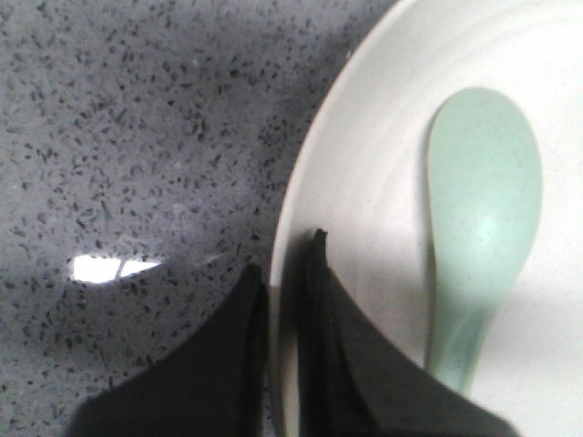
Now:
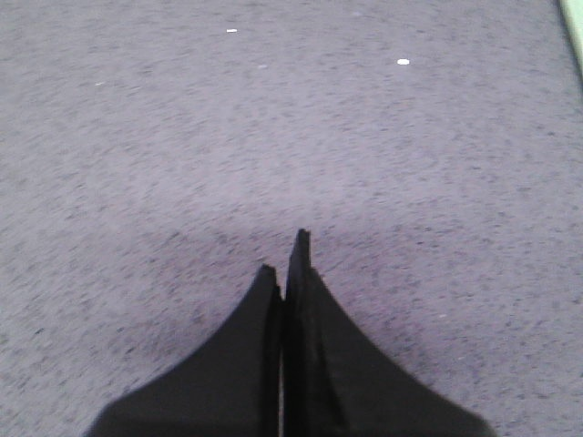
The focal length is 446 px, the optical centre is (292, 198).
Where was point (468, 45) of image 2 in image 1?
out of view
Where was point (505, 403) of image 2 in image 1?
out of view
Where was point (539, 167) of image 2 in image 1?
out of view
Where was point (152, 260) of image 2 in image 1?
[49, 155]
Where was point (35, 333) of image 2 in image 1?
out of view
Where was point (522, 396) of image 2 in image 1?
out of view
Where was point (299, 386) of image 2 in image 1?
on the gripper
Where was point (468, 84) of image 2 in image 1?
out of view
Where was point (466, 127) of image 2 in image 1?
out of view
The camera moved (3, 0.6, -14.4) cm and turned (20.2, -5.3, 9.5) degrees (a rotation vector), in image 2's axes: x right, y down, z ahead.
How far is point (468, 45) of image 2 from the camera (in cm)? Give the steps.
Same point in image 1: out of view, so can't triangulate
Estimated depth: about 33.3 cm
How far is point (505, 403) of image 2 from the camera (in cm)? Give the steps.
Same point in image 1: out of view, so can't triangulate
Estimated depth: about 24.7 cm
